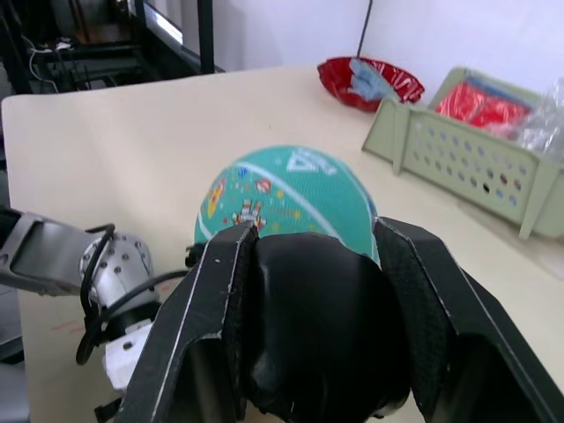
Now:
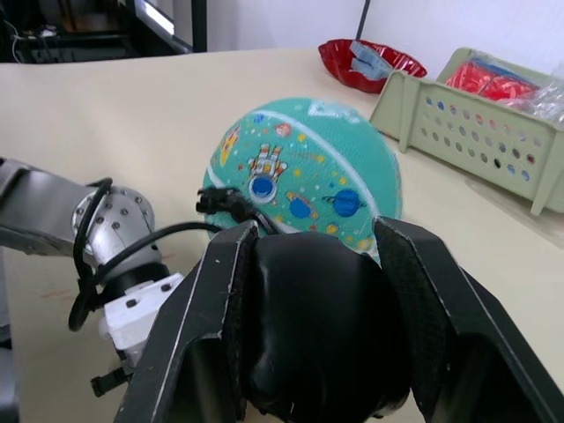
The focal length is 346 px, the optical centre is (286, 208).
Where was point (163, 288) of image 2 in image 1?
hidden
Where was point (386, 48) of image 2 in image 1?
[385, 65]
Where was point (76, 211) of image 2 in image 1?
[83, 257]
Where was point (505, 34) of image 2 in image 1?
[502, 50]
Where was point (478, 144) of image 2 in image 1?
[467, 169]
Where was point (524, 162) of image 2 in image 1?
[511, 188]
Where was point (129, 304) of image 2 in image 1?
[126, 346]
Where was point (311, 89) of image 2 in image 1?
[311, 110]
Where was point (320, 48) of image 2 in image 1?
[319, 68]
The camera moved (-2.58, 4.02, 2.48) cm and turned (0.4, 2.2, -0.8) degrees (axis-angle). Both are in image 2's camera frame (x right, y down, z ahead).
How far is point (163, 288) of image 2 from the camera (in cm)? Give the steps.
In image 1: hidden, so can't triangulate
Estimated depth ≈ 21.7 cm
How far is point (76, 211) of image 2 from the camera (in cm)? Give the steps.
In image 1: (83, 257)
Lens distortion: small
With the camera's turn undone = (83, 257) rotated by (-0.4, -2.2, 0.8) degrees = (64, 258)
Disparity in y = 258 - 211 = 47 px
Pixels from centre = 258 - 208 = 50 px
Depth = (focal length * move down - pixels from centre * move ahead) / disparity = (346 * 4.02 - 50 * 2.48) / 47 = (1390.92 - 124) / 47 = 1266.92 / 47 = 27.0 cm
